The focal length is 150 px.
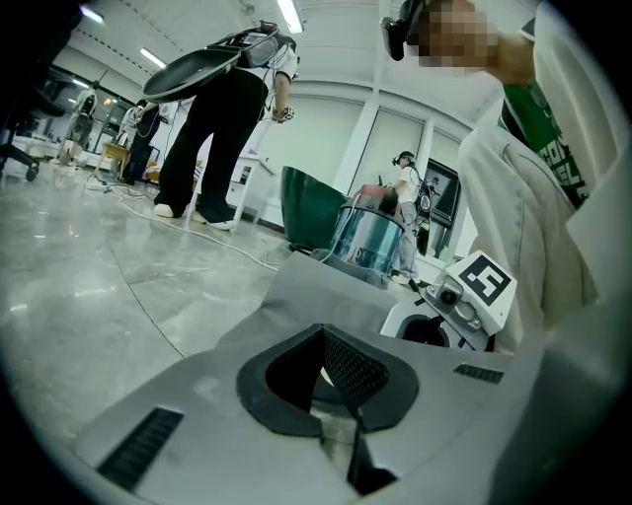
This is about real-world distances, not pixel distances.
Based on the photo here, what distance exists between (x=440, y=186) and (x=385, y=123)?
1.334m

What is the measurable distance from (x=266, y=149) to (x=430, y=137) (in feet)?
8.526

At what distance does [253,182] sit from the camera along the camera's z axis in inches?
63.70

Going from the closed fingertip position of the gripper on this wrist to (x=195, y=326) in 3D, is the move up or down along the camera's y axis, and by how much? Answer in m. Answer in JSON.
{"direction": "down", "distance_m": 0.037}

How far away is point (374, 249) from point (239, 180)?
160.7 cm

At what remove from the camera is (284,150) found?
82.47 inches

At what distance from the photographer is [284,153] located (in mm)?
2096

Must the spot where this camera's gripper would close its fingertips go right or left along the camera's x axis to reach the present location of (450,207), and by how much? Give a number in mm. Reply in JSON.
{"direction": "right", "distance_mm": 2006}

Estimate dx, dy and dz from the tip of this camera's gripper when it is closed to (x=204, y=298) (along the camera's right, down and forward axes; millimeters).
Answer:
(-189, 19, 86)

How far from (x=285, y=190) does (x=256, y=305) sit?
4.002ft

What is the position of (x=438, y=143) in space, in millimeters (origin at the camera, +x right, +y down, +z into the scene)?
(1918, -1766, 1706)

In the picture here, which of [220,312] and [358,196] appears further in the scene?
[358,196]

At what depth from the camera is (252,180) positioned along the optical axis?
158.1 cm

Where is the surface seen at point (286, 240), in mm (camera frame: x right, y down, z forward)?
(-322, -119, 1424)

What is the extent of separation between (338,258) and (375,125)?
2542 mm

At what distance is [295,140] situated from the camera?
2.063 m

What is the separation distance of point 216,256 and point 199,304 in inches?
9.08

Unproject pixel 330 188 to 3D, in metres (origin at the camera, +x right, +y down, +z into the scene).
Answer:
(0.084, -0.522, 1.168)

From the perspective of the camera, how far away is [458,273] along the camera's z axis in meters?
0.140

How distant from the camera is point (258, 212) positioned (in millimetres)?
1973

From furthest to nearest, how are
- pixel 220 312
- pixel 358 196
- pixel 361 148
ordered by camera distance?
1. pixel 361 148
2. pixel 358 196
3. pixel 220 312

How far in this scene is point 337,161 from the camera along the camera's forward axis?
1.989 m

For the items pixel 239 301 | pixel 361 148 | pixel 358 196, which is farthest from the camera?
pixel 361 148

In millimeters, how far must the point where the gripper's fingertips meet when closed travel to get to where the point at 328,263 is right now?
501

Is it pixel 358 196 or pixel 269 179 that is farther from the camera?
pixel 269 179

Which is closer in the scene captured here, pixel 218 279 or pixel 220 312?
pixel 220 312

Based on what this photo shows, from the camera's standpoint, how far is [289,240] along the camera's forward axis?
1389 millimetres
